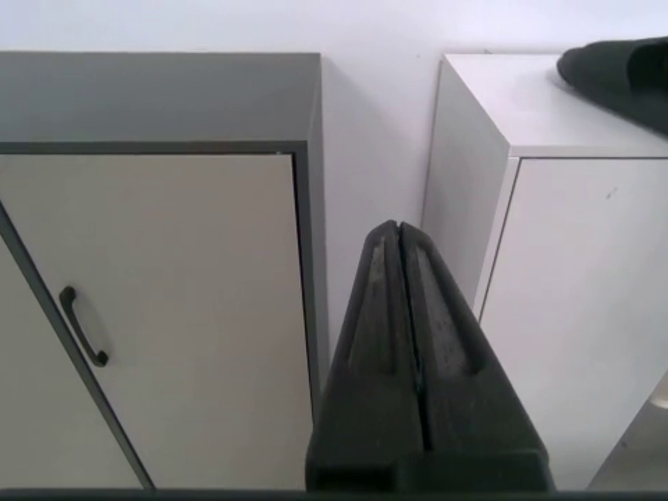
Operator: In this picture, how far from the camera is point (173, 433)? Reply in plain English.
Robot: From the lens, point (173, 433) is about 23.0 in away.
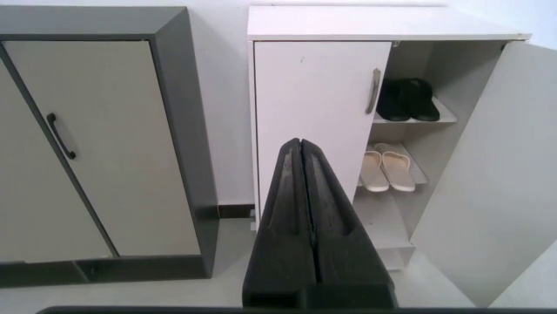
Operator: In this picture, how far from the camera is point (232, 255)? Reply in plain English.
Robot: From the lens, point (232, 255) is about 40.1 in away.
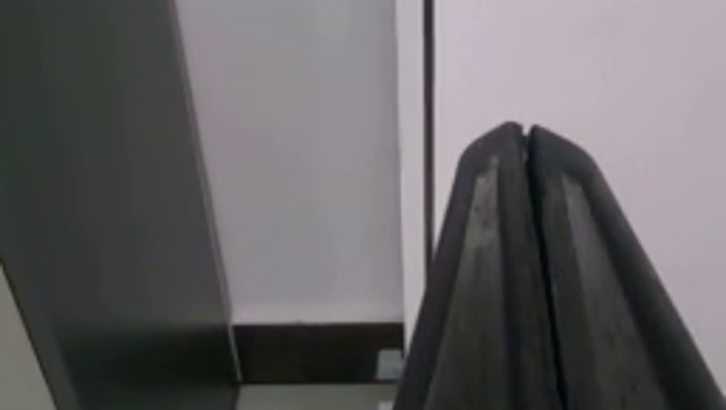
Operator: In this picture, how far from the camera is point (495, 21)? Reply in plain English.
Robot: From the lens, point (495, 21) is about 12.6 in away.
